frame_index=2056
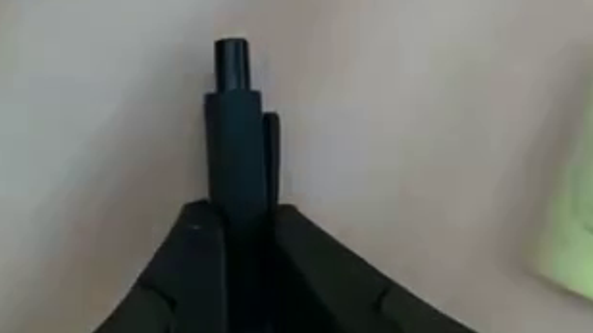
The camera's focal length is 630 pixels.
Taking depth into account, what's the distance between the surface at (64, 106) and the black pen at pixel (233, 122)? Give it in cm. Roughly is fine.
3 cm
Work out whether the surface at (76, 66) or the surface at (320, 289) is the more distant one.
The surface at (76, 66)
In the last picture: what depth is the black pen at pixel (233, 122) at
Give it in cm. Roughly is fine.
10 cm
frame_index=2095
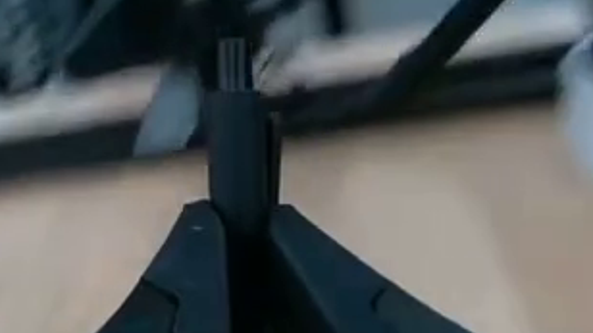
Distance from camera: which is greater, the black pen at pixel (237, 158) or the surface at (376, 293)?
The black pen at pixel (237, 158)
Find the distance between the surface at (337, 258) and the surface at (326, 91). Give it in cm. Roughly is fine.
49 cm
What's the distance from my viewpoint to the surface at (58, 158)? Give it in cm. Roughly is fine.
56 cm
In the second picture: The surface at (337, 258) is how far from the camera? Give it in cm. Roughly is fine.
9 cm
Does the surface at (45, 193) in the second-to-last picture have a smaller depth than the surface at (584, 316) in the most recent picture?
Yes
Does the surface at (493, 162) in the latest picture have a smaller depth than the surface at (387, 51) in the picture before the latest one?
No
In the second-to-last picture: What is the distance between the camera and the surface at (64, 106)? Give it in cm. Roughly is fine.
10 cm
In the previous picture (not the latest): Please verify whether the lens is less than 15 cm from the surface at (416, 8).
Yes
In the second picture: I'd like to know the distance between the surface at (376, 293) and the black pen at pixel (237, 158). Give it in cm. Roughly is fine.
4 cm
